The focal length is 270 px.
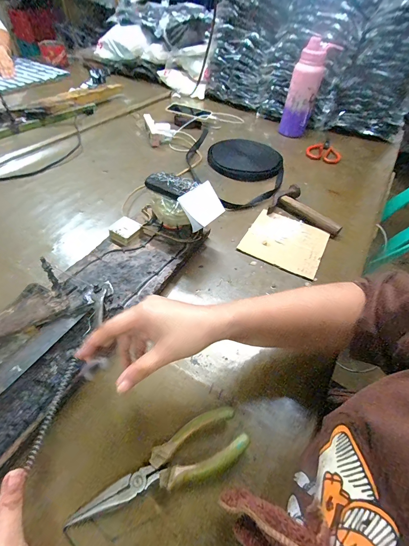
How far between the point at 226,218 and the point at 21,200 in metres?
0.450

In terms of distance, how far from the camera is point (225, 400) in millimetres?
367

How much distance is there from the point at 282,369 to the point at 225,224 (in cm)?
32.7

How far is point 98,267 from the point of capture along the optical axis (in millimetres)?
450

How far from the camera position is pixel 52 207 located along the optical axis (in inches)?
23.31

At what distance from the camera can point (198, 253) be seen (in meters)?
0.526

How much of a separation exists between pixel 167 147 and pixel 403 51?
0.716 m

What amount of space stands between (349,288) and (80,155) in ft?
2.405

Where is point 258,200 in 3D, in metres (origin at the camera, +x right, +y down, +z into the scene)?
(0.136, -0.181, 0.687)

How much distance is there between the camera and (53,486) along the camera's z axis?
0.290 metres

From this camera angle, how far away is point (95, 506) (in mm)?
282

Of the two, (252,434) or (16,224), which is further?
(16,224)

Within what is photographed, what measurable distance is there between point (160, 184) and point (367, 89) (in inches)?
33.01

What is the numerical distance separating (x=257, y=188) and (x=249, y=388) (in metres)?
0.535

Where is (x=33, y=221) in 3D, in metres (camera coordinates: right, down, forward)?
(-0.351, -0.106, 0.562)

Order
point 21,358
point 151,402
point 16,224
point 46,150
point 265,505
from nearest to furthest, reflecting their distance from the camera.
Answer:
point 265,505, point 21,358, point 151,402, point 16,224, point 46,150

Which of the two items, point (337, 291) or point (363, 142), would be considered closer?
point (337, 291)

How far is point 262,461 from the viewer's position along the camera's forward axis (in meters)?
0.329

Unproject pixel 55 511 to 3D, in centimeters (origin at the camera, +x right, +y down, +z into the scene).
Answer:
(-15.1, 24.2, 27.8)

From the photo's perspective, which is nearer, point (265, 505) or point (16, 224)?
point (265, 505)

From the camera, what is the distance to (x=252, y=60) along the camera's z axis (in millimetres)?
920

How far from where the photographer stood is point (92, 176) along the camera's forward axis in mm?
676

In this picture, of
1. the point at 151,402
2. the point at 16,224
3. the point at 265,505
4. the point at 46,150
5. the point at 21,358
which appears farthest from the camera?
the point at 46,150
